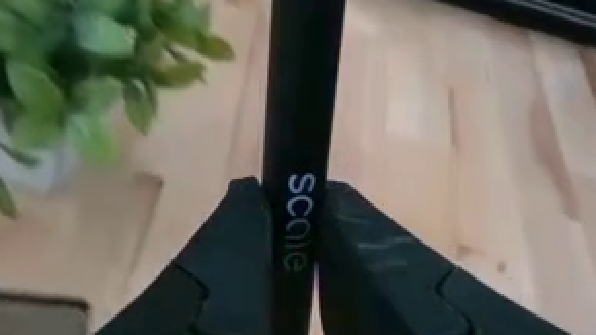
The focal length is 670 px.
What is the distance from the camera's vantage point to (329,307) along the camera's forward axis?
8.9 centimetres

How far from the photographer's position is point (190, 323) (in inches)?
2.46

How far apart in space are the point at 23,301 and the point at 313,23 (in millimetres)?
220

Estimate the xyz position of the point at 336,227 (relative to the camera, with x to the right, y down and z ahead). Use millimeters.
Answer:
(5, 7, 88)

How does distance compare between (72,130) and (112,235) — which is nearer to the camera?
(72,130)

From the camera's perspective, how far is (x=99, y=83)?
260 millimetres

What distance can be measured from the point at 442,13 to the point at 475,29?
0.102ft

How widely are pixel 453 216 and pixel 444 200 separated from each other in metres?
0.013

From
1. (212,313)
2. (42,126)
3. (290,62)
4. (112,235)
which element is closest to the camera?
(212,313)

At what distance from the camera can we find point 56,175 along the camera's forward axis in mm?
331

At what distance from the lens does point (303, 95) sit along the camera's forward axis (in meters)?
0.090

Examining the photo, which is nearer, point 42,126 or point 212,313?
point 212,313

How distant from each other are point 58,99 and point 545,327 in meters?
0.221

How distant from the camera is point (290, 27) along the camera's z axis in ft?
0.282

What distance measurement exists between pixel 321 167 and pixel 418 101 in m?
0.406

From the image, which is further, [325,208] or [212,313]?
[325,208]

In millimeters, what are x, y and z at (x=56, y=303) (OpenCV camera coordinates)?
(-97, 54, 263)

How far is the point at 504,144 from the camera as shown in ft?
1.597

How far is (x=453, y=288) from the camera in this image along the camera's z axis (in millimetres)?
72

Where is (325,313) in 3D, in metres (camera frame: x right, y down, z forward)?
(0.003, 0.019, 0.090)

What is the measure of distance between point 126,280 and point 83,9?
14.3 centimetres

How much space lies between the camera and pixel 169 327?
6.2cm

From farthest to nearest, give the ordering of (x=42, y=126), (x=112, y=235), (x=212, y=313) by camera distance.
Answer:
(x=112, y=235), (x=42, y=126), (x=212, y=313)
